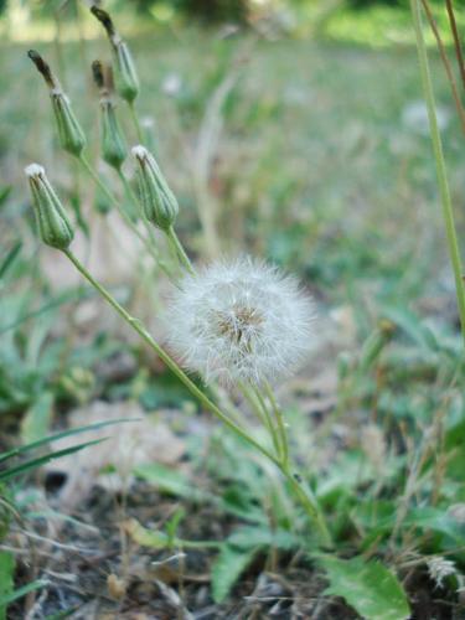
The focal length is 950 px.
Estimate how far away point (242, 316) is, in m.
0.195
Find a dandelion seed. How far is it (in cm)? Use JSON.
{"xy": [239, 323], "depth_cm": 19.4}
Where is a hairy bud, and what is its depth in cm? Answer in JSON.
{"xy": [108, 122], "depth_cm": 19.8}
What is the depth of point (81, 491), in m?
0.239
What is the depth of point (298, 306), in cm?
20.0
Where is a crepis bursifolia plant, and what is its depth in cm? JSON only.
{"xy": [203, 299], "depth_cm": 19.6}
